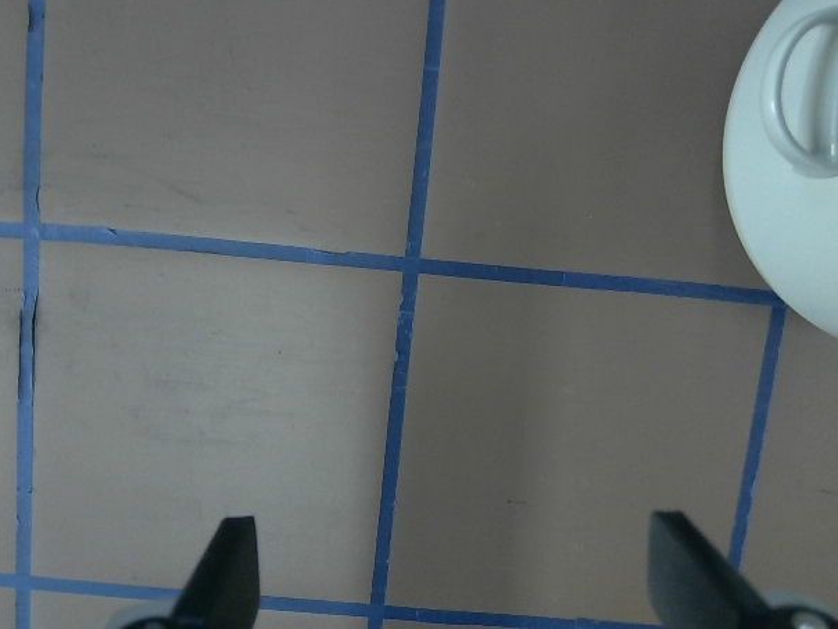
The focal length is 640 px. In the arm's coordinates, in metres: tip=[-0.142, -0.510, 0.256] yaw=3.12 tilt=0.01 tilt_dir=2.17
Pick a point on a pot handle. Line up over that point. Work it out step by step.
Pot handle: pixel (774, 99)
Going straight down, the gripper lands at: (414, 341)
Gap right in the image ≈ 0.153 m
Gap up in the image ≈ 0.128 m
Image right, in the arm's axes = (cos(yaw), sin(yaw)) = (cos(3.12), sin(3.12)) = (-1.000, 0.022)
Image up, in the arm's axes = (-sin(yaw), cos(yaw)) = (-0.022, -1.000)
Move = gap right × image right + gap up × image up = 0.153 × (-1.000, 0.022) + 0.128 × (-0.022, -1.000) = (-0.156, -0.125) m
New position = tip + move = (-0.142, -0.510) + (-0.156, -0.125) = (-0.298, -0.635) m
Length of the move = √((-0.156)² + (-0.125)²) = 0.200 m
Already lined up (within 0.02 m)? 0.200 ≥ 0.02, so no
